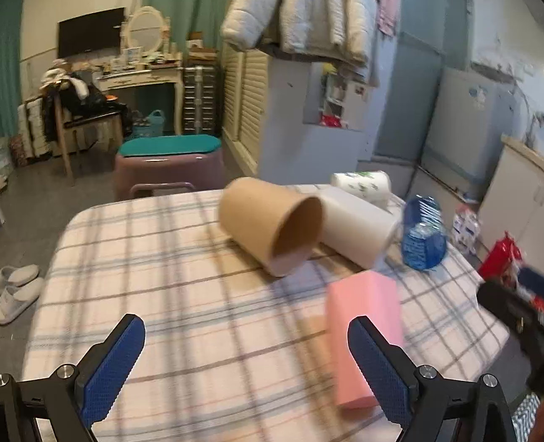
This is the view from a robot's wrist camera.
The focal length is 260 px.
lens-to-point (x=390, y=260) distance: 312 mm
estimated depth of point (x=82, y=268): 224 mm
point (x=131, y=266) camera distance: 242 mm
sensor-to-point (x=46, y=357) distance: 132 mm
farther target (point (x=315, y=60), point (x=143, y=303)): point (x=315, y=60)
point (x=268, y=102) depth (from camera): 1119 mm
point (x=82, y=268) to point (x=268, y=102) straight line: 1099 mm
